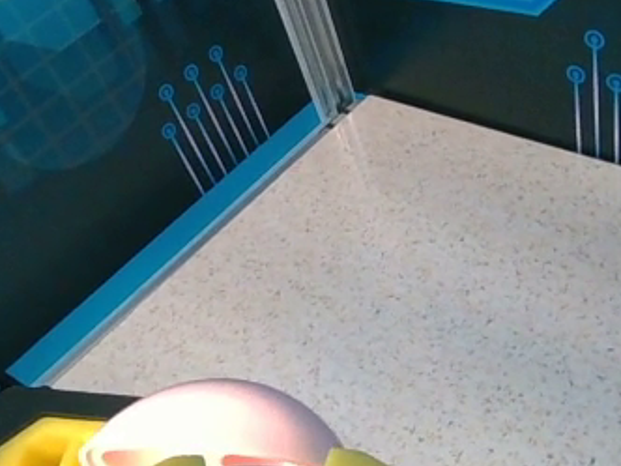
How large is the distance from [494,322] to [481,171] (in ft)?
0.612

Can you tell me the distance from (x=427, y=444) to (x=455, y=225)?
8.82 inches

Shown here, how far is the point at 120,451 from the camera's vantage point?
0.374 feet

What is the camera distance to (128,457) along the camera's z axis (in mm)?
114

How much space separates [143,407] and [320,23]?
30.87 inches

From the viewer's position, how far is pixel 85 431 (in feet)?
0.474

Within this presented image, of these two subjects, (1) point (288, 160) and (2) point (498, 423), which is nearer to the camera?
(2) point (498, 423)

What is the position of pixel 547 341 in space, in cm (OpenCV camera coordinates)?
(18.2, 8.4, 58.0)

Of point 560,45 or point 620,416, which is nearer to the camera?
point 620,416

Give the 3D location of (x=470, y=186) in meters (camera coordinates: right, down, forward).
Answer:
(0.154, -0.046, 0.725)

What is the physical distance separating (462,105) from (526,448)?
0.393 m

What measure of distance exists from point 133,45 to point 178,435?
26.46 inches

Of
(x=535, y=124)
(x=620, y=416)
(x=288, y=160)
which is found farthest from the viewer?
(x=288, y=160)

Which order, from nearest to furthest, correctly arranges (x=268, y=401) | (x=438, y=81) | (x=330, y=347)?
1. (x=268, y=401)
2. (x=330, y=347)
3. (x=438, y=81)

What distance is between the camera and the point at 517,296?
2.027 ft

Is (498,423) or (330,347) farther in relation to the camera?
(330,347)

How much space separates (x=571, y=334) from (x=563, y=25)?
26.0 cm

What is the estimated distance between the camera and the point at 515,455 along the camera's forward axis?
524mm

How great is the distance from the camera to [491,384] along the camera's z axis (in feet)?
1.866

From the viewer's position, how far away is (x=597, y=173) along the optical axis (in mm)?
689

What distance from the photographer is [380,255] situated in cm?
69.5

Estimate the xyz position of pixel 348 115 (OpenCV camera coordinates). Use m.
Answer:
(0.044, -0.139, 0.868)

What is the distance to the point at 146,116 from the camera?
2.515 ft
